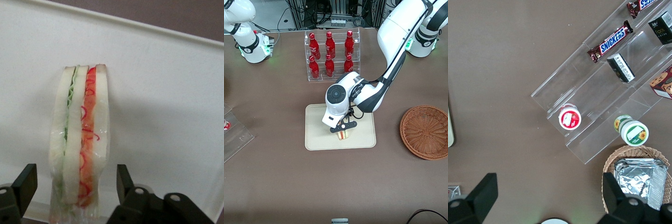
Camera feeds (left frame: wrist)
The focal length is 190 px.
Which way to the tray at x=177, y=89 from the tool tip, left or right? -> right
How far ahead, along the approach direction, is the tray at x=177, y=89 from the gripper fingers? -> roughly 6.0 centimeters
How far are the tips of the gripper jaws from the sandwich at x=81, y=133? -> roughly 3.6 centimeters
